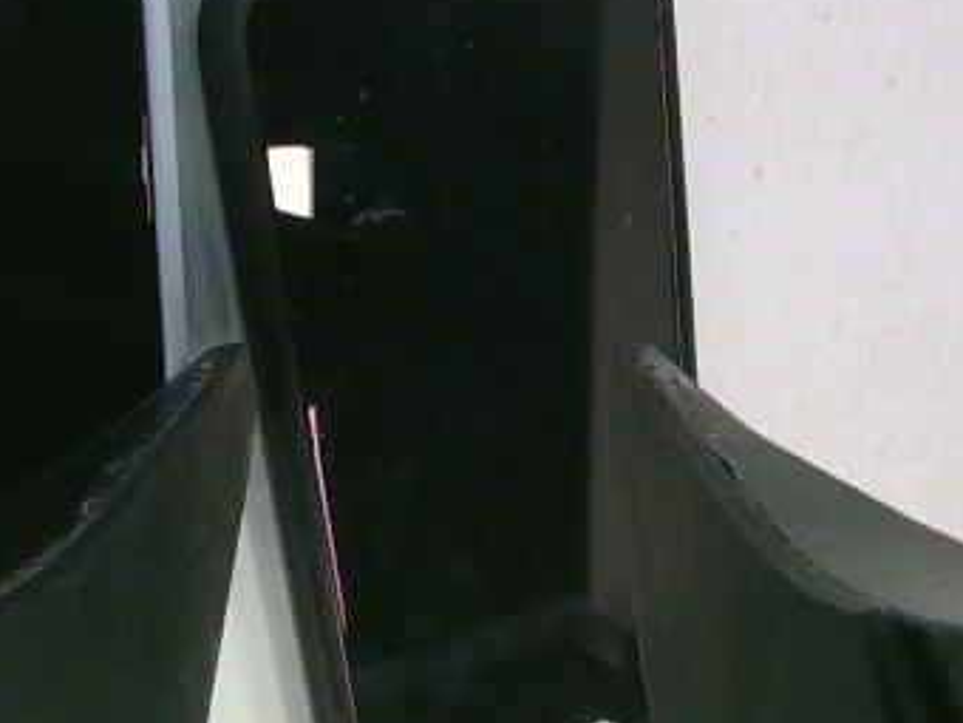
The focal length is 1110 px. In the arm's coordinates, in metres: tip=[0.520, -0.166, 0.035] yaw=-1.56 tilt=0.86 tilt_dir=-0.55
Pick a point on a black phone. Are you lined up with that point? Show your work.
Black phone: pixel (443, 92)
Where the gripper would land if it went straight down: (375, 324)
Error right in the image: about 0.010 m
Error up in the image: about 0.033 m
Image right, in the arm's axes = (cos(yaw), sin(yaw)) = (cos(-1.56), sin(-1.56)) = (0.011, -1.000)
Image up, in the arm's axes = (-sin(yaw), cos(yaw)) = (1.000, 0.011)
Move = error right * image right + error up * image up = 0.010 * (0.011, -1.000) + 0.033 * (1.000, 0.011) = (0.033, -0.010) m
Goal = tip + move = (0.520, -0.166) + (0.033, -0.010) = (0.553, -0.176) m
Distance to move = sqrt(0.033^2 + (-0.010)^2) = 0.034 m
Lined up (within 0.02 m)? 0.034 >= 0.02, so no
